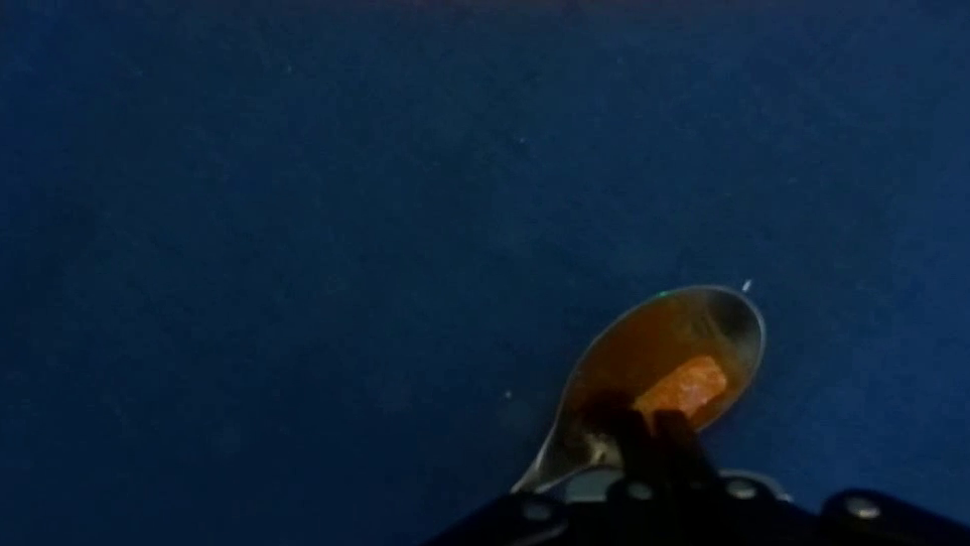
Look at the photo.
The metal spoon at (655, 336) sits 0.184 metres from the camera.
